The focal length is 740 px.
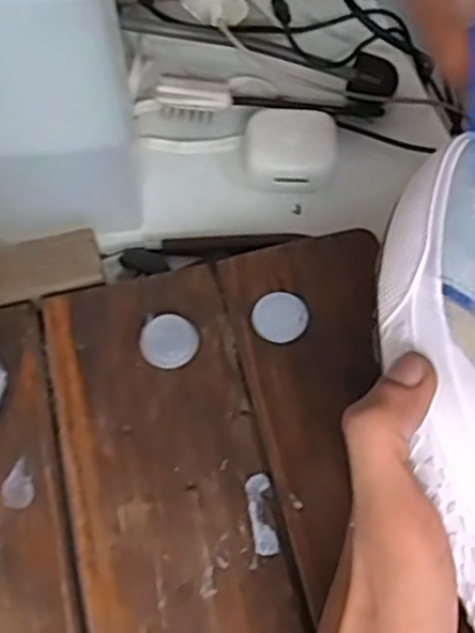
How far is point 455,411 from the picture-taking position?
0.805 feet

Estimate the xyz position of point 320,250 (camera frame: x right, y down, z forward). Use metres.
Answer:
(0.044, -0.035, 0.387)

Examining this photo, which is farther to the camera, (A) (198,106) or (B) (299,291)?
(A) (198,106)

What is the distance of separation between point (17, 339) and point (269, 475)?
5.53 inches

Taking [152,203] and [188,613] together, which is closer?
[188,613]

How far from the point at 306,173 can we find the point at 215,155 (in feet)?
0.21

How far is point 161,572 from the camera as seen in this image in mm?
323

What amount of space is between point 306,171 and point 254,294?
9.9 cm

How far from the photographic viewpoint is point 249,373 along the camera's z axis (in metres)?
0.36

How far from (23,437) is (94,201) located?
157 millimetres

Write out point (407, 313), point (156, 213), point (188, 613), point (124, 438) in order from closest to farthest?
point (407, 313) → point (188, 613) → point (124, 438) → point (156, 213)

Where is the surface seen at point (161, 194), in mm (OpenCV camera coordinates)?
(-47, -75, 453)

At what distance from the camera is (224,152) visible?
0.47 m

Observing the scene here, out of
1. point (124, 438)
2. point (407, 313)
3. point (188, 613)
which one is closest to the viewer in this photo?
point (407, 313)

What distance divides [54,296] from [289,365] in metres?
0.12

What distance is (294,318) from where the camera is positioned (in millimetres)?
370

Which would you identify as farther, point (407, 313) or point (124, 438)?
point (124, 438)

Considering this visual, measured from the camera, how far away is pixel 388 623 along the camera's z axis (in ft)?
0.77

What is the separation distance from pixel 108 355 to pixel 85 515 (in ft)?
0.25

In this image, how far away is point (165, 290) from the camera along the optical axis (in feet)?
1.25

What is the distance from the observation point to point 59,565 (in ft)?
1.06

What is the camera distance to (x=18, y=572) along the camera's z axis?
0.32 m

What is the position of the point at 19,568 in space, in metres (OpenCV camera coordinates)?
(-0.093, 0.108, 0.322)
